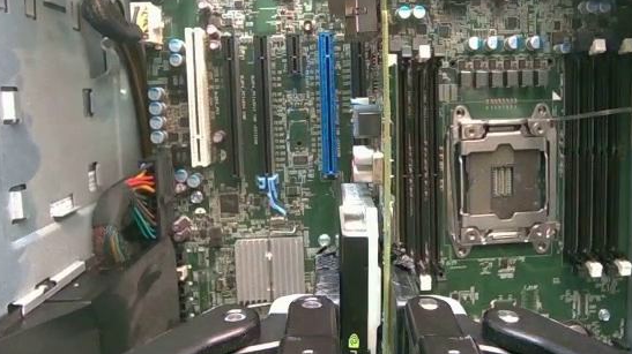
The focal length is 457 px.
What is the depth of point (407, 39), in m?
0.29
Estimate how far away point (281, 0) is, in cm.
29.0
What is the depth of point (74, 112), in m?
0.22
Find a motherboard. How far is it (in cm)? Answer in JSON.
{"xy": [290, 147], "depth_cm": 29.7}
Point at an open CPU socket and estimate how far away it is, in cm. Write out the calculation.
Position in the image: (496, 182)
Edge pixels: (500, 120), (502, 244)
Span in pixels = √((502 − 500)² + (244 − 120)²) = 124 px
Physical span ≈ 8.3 cm
Depth = focal length × physical span ÷ span in pixels = 457 × 8.3 ÷ 124 = 30.6 cm
